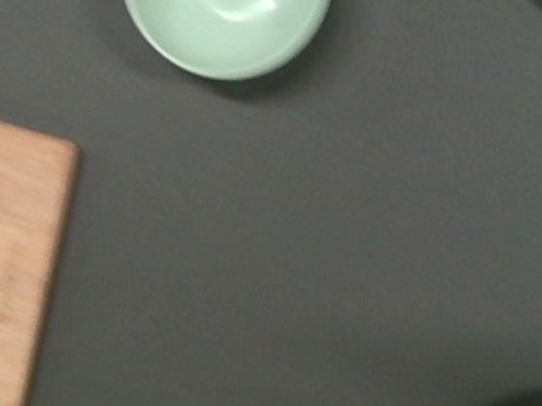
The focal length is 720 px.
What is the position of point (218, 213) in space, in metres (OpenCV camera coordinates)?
(-0.041, 0.008, 0.554)

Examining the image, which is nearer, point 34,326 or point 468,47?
point 468,47

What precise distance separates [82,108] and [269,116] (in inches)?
5.57

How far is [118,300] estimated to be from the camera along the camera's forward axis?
1.864 feet

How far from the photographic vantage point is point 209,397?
1.899 ft

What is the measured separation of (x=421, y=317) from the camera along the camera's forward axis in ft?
1.84

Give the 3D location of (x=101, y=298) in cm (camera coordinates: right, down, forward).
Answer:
(-13.6, 7.7, 56.8)

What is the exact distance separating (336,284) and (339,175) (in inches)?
3.29

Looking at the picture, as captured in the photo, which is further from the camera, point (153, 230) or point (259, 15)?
point (153, 230)

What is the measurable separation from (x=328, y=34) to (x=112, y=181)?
19.5 centimetres

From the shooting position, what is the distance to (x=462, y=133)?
53.7cm

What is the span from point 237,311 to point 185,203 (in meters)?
0.10

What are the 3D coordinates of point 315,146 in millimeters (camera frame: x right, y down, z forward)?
(32, -42, 543)

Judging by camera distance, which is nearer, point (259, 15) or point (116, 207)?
point (259, 15)

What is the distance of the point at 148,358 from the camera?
575 mm

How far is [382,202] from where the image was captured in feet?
1.80

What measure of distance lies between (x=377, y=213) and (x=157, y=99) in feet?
0.61

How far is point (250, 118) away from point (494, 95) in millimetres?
177

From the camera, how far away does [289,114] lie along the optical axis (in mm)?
540

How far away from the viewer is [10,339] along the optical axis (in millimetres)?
564

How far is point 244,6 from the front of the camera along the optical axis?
20.39 inches
